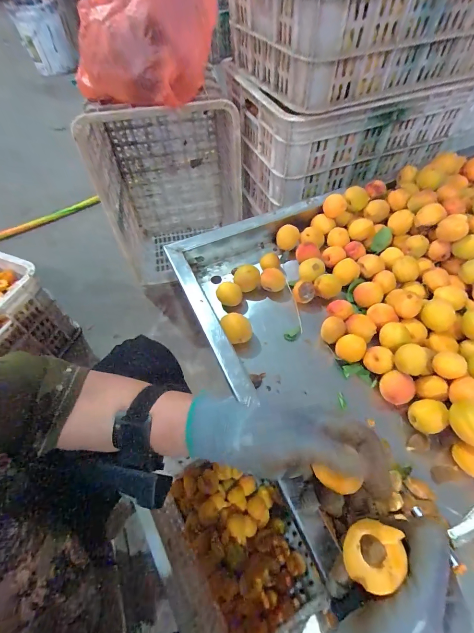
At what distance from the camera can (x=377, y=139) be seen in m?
0.69

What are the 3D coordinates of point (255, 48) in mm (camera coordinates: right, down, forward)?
(39, -547, 635)

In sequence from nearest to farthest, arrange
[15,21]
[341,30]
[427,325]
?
[427,325]
[341,30]
[15,21]

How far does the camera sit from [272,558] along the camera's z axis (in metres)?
0.60

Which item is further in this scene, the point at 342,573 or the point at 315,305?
the point at 315,305

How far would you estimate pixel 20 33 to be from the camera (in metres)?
1.39

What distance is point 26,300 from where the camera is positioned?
71.4 centimetres

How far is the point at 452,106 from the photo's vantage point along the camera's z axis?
69.8 centimetres

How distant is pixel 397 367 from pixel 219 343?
24.2 cm

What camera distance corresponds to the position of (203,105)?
2.090 ft

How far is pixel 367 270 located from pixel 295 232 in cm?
14.4

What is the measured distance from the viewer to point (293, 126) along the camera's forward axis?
22.71 inches

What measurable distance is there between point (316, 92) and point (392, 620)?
71.4 centimetres

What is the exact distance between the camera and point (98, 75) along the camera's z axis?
2.440ft

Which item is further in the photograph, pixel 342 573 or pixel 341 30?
pixel 341 30

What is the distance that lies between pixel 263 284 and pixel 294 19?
0.45 metres

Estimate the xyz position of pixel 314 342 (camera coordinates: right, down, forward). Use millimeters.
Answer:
(119, 40, 476)

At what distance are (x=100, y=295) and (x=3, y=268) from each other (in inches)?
12.23

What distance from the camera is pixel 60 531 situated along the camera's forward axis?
0.26m

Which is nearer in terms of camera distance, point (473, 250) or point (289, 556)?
point (473, 250)

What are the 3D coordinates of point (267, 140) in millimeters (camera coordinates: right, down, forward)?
(66, -376, 667)

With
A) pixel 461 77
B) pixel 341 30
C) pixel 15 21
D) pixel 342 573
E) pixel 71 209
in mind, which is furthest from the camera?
pixel 15 21

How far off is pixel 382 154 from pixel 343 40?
0.948 ft
